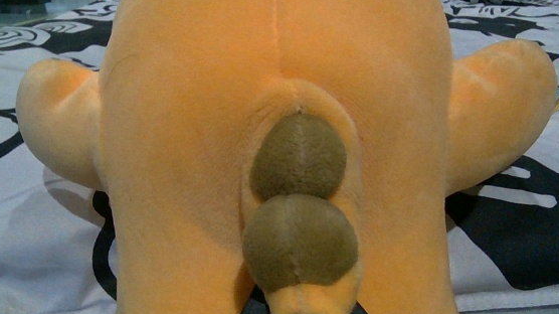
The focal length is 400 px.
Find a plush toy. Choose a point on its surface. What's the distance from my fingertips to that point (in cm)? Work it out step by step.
Where the fingertips would meet: pixel (288, 265), depth ≈ 10.0 cm
Plush toy: pixel (278, 126), depth ≈ 7.6 cm
Ahead = object depth - fingertip depth = 7.6 - 10.0 = -2.4 cm
Right of the fingertips ≈ -0.4 cm
Down from the fingertips ≈ -3.2 cm
Straight-line distance = sqrt(ahead^2 + right^2 + down^2) = sqrt((-2.4)^2 + (-0.4)^2 + (-3.2)^2) = 4.0 cm
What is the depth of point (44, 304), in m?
0.154
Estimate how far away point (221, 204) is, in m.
0.090
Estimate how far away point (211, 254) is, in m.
0.091
